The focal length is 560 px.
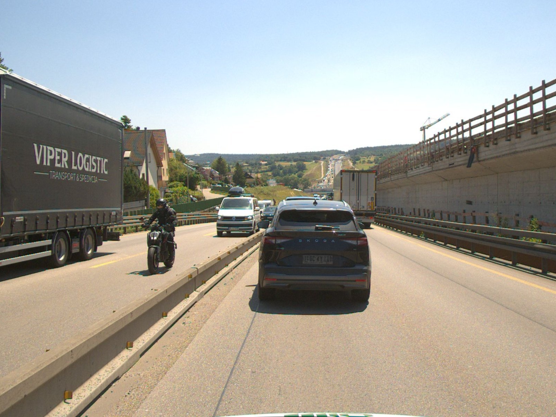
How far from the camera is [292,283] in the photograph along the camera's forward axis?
809 centimetres

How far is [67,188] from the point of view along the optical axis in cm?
1409

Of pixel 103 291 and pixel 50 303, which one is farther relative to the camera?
pixel 103 291

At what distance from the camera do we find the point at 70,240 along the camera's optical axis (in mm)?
14331

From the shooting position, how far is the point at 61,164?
1369cm

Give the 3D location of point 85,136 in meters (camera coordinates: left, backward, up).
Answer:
(5.10, -15.04, 1.82)

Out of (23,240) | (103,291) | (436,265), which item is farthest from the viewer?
(436,265)

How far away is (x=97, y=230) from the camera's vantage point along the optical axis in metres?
16.2

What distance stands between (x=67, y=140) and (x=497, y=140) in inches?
744

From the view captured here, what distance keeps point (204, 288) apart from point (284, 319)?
2408 mm

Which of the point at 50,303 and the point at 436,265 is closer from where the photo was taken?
the point at 50,303

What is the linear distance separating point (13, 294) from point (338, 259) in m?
5.83

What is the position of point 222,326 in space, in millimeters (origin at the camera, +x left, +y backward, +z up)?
(703, -7203, -1432)

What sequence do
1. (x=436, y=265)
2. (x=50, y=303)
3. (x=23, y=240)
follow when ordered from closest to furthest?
(x=50, y=303) → (x=23, y=240) → (x=436, y=265)

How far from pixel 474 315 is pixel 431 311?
0.60 meters

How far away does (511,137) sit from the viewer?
926 inches

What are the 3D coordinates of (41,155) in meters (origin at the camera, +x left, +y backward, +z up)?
(5.17, -12.46, 1.10)

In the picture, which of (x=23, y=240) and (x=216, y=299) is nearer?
(x=216, y=299)

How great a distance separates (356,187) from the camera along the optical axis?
130 ft

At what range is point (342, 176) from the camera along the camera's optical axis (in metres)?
39.4

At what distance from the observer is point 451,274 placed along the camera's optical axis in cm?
1279

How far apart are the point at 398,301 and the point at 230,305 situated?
270cm

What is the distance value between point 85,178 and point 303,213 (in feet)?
28.6
